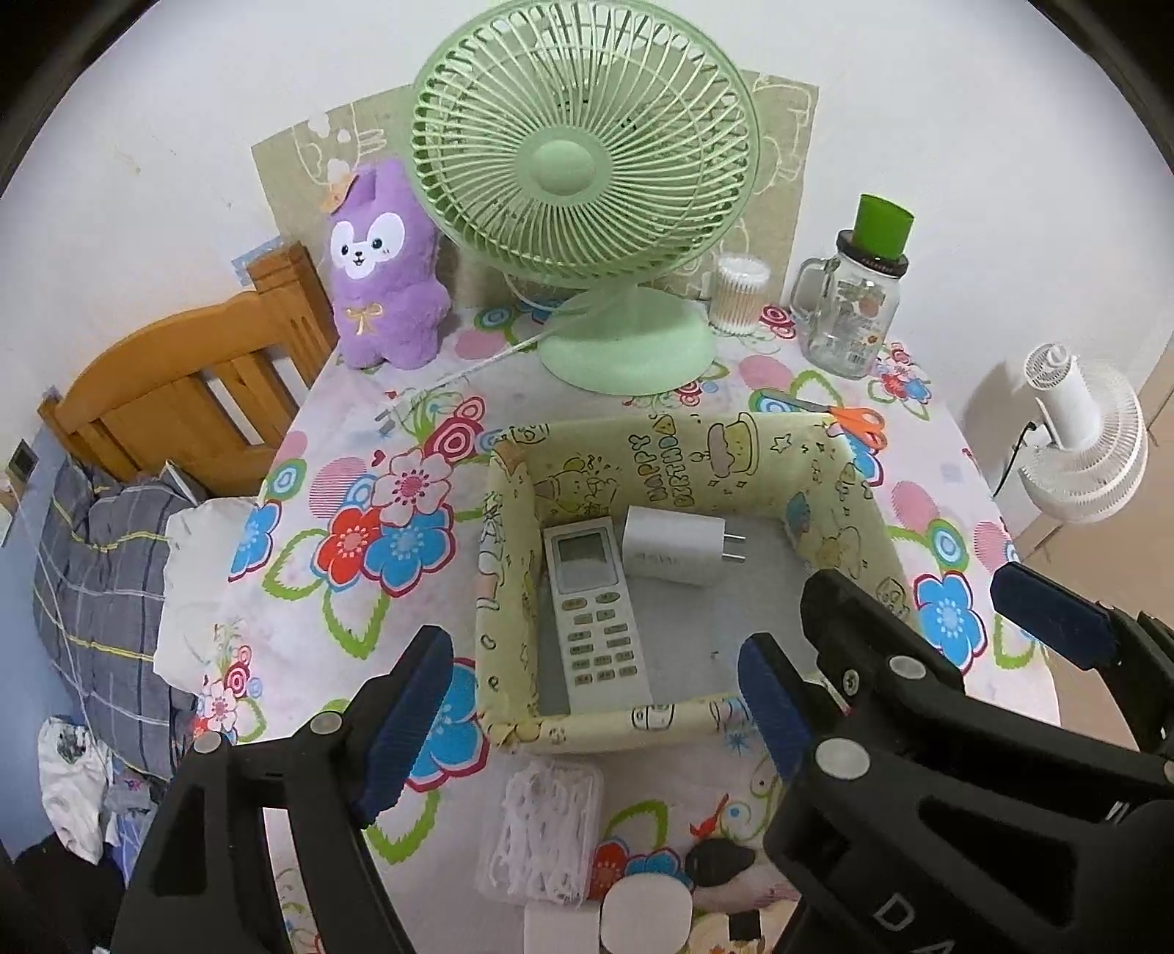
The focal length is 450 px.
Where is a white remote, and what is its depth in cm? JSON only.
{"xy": [605, 674], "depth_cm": 22.9}
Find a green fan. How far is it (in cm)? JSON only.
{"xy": [585, 144], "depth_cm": 17.5}
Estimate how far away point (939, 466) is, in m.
0.334
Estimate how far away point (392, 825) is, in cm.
20.3
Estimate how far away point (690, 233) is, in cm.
23.9
